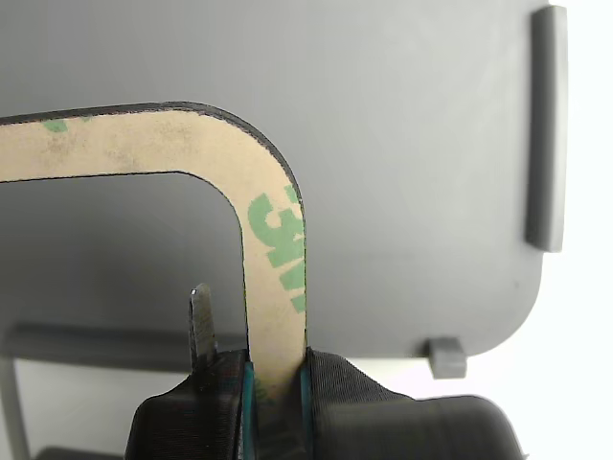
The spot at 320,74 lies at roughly two hundred twenty-nine millimetres from the camera.
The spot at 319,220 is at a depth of two hundred thirty-eight millimetres.
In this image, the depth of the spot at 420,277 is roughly two hundred forty millimetres.
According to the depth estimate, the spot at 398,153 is two hundred thirty-two millimetres from the camera.
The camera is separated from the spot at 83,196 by two hundred thirty-eight millimetres.
